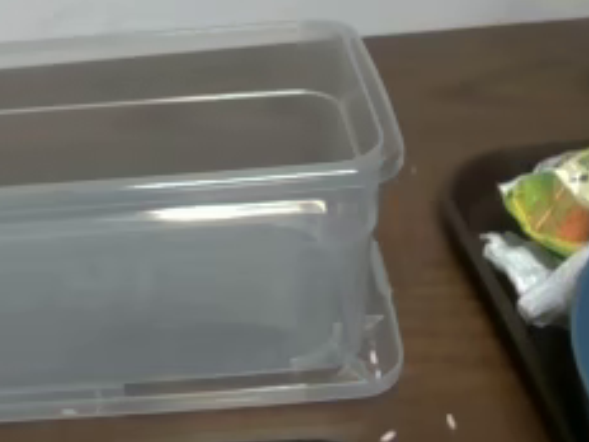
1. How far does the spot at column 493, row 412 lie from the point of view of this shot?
32.0 cm
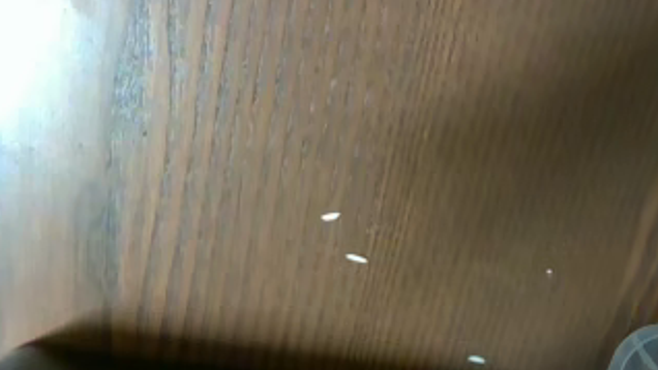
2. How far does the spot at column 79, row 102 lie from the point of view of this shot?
22.2 cm
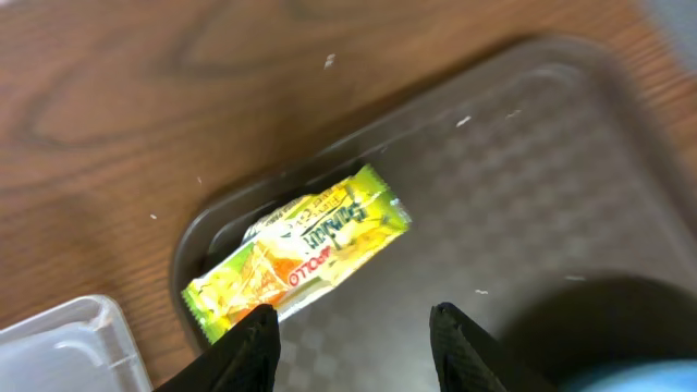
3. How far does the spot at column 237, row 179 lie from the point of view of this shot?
23.0 cm
